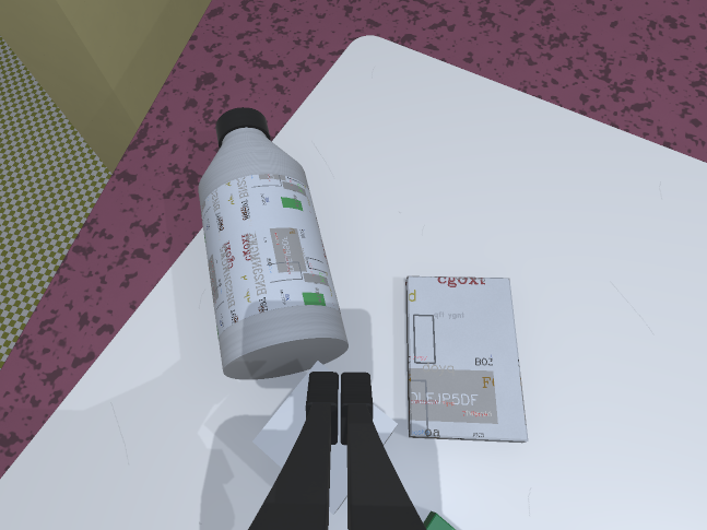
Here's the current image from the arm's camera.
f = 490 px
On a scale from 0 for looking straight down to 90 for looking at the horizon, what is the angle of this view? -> Roughly 24°
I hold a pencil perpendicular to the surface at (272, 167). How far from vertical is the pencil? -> Roughly 28°
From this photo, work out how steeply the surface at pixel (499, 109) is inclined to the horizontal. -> Roughly 0°
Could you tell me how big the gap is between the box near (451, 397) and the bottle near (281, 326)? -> Roughly 0.033 m
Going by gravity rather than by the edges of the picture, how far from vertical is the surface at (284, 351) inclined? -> Roughly 0°
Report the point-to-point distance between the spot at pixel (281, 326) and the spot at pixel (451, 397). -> Roughly 0.092 m
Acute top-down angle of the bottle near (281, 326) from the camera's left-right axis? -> Roughly 76°
